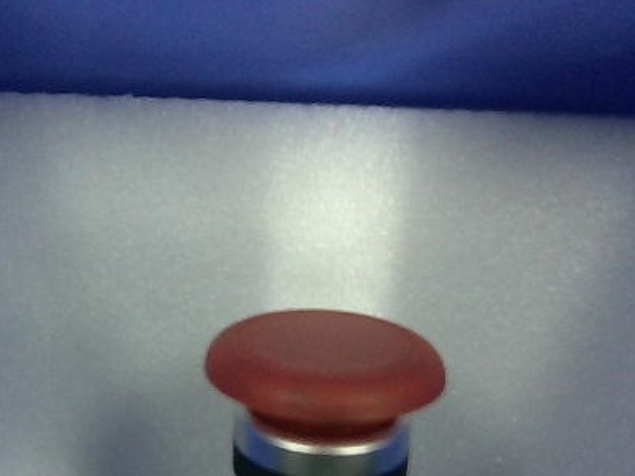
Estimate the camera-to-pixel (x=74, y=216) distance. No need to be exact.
150mm.

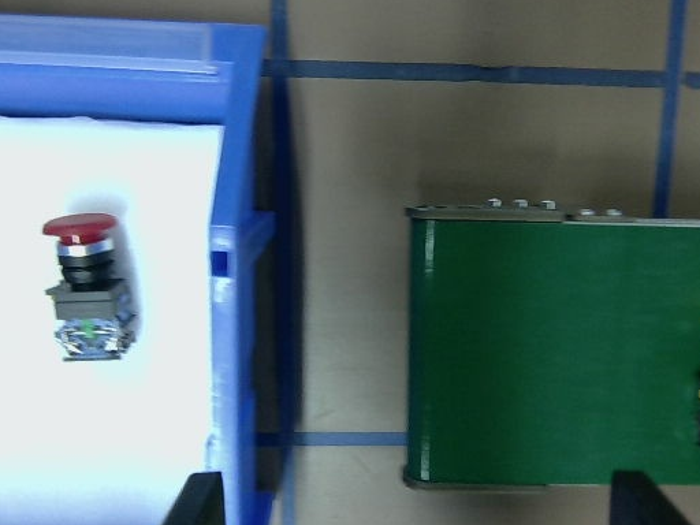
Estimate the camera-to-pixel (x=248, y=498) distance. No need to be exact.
374mm.

